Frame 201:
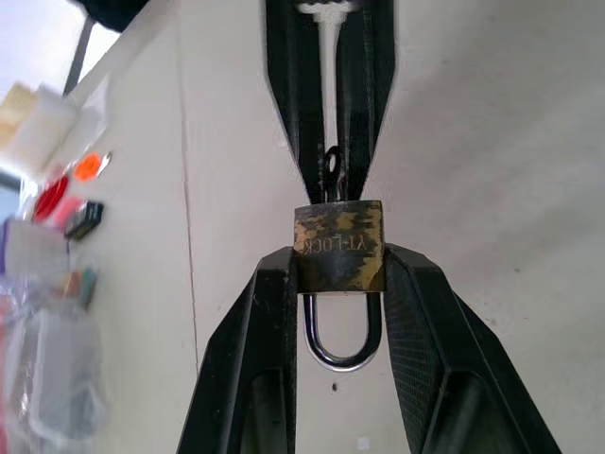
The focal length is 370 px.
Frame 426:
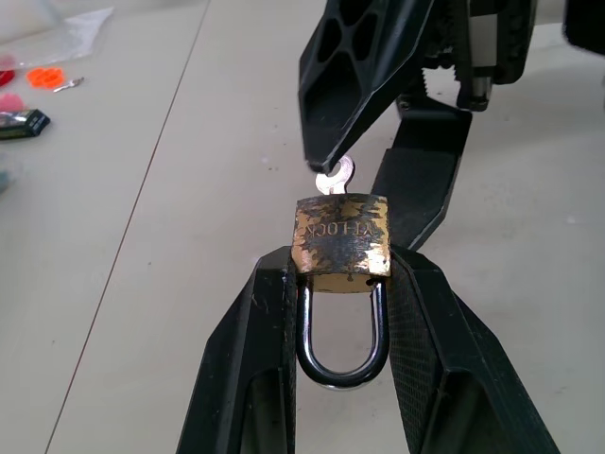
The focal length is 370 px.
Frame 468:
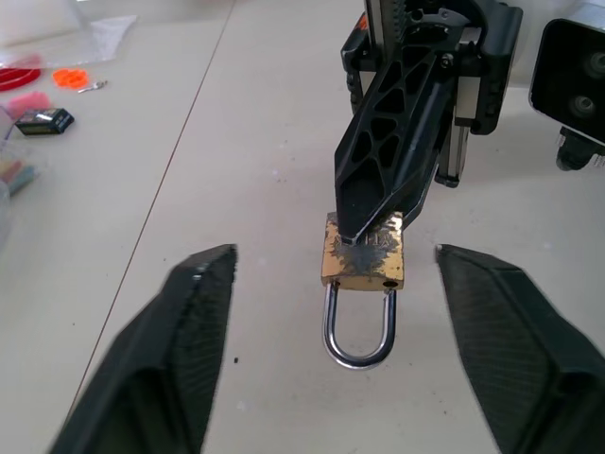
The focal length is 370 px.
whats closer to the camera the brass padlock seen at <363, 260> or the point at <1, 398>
The brass padlock seen at <363, 260>

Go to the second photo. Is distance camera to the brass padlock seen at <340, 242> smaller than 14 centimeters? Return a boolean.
True

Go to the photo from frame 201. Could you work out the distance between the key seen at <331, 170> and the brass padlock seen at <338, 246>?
2.4 centimeters

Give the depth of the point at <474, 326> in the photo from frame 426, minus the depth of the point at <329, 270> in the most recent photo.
-4.6 centimeters

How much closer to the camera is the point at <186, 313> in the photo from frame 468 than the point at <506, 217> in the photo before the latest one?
15.4 centimeters

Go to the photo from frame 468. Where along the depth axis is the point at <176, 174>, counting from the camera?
32.4 centimeters

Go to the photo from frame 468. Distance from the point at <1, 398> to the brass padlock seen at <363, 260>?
23.7 centimeters

